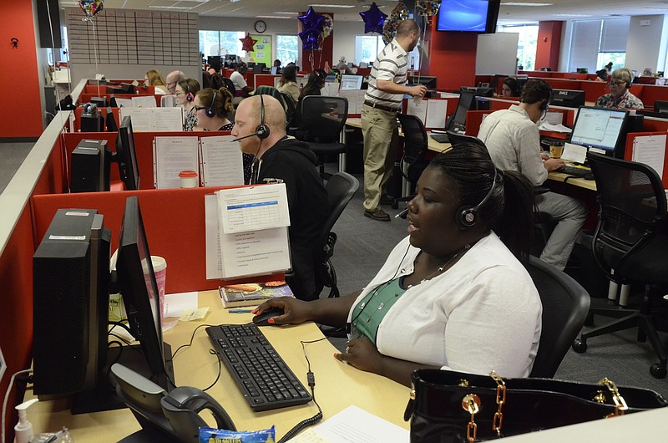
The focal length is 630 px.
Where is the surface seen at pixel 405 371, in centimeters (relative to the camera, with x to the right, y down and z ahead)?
(16, 35, 144)

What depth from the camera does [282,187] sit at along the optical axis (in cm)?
201

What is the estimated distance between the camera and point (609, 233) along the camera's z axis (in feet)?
10.6

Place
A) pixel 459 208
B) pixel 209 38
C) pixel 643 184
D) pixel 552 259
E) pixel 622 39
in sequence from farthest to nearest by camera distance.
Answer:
pixel 209 38 → pixel 622 39 → pixel 552 259 → pixel 643 184 → pixel 459 208

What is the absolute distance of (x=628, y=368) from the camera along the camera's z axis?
3.01 metres

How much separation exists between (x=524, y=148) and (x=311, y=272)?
1.80 metres

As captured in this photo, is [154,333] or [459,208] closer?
[154,333]

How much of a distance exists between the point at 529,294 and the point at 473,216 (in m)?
0.23

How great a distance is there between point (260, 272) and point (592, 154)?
1.95 m

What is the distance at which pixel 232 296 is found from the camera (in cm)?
194

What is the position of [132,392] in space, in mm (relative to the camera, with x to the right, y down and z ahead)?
(-324, 274, 1003)

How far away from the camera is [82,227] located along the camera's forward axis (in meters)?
1.30

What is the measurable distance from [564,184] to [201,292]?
3.39 meters

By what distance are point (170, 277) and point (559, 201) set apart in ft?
8.95

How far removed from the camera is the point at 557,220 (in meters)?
3.97

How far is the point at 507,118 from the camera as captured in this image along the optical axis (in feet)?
12.6

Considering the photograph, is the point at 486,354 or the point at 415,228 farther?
the point at 415,228

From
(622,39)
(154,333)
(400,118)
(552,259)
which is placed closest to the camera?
(154,333)

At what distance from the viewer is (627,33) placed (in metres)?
18.7

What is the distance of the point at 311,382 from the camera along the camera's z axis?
4.69 ft

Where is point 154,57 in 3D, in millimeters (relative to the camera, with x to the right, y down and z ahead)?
(-2931, -2672, 10180)

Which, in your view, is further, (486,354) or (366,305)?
(366,305)

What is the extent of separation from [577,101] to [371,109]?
191 cm
